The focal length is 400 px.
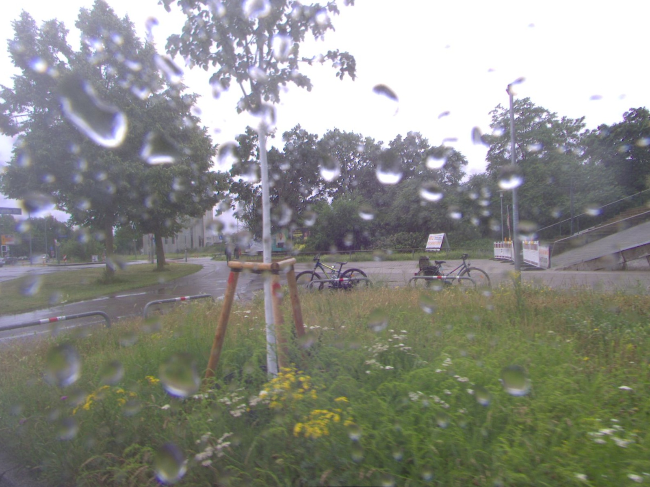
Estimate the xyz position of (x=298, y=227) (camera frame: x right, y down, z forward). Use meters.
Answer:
(-3.13, -1.86, 48.04)

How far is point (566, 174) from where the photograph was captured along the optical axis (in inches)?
1456

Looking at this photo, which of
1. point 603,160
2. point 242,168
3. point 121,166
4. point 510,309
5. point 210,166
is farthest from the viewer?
point 242,168

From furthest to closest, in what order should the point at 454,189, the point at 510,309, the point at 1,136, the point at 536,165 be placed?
1. the point at 454,189
2. the point at 536,165
3. the point at 1,136
4. the point at 510,309

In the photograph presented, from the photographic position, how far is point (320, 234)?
141 feet

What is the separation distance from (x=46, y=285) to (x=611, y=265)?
21820 mm

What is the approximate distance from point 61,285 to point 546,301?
1840cm

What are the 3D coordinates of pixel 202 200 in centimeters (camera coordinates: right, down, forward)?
(-845, -286, 2843)

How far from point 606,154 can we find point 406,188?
21.9m

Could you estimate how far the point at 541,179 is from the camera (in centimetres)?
3736

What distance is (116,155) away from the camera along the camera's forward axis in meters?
17.2

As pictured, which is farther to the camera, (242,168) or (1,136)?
(242,168)

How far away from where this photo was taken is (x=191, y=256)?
235 ft

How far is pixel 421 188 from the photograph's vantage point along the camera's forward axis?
43.6 meters

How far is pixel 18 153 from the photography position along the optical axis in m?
15.4

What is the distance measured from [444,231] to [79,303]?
115 ft

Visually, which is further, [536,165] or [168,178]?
[536,165]

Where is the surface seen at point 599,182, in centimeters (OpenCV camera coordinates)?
(2393, -514, 3346)

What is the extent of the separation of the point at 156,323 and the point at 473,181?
42.0 metres

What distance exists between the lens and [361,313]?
6282 millimetres

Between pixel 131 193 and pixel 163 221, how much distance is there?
14.0 metres

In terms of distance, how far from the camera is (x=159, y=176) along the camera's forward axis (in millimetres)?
16316

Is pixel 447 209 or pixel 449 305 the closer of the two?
pixel 449 305
